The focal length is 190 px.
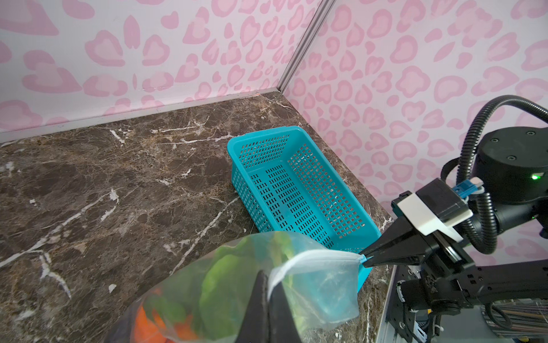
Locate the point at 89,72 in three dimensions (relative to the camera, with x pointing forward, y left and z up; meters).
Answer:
(0.357, 0.330, 0.172)

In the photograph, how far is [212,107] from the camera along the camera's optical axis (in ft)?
1.915

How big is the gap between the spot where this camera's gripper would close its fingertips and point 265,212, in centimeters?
24.7

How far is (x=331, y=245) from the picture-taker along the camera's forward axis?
0.510 meters

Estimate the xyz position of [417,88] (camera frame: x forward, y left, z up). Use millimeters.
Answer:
(610, -480, 247)

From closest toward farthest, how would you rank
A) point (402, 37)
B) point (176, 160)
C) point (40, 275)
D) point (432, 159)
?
1. point (40, 275)
2. point (176, 160)
3. point (402, 37)
4. point (432, 159)

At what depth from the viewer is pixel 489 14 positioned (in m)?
0.477

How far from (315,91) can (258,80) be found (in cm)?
24.6

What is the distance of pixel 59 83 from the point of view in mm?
339

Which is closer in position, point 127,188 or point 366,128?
point 127,188

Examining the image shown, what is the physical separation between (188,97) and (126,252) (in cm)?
41.4

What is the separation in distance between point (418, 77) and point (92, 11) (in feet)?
2.652

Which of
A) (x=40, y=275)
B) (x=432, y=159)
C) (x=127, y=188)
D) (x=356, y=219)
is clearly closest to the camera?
(x=40, y=275)

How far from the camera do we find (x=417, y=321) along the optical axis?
491mm

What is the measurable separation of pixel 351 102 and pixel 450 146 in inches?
13.41

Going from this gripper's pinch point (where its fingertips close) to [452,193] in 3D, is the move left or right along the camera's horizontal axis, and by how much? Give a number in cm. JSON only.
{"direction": "right", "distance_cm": 17.7}

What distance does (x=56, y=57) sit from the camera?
1.024ft

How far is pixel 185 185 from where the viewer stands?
0.414m

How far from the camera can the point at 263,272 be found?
91mm

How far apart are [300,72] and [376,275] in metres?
0.741

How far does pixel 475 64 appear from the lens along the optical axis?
0.520 meters

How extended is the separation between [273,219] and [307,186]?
0.247 meters

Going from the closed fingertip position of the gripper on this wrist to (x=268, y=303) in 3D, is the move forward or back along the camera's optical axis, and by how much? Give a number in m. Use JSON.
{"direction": "back", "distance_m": 0.023}

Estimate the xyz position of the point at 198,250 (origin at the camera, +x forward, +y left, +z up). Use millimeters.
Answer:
(358, 127, -138)

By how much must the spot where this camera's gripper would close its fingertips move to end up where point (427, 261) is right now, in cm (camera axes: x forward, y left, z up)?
(15.9, -21.4, -6.0)

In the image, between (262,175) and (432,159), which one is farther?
(432,159)

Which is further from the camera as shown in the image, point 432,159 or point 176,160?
point 432,159
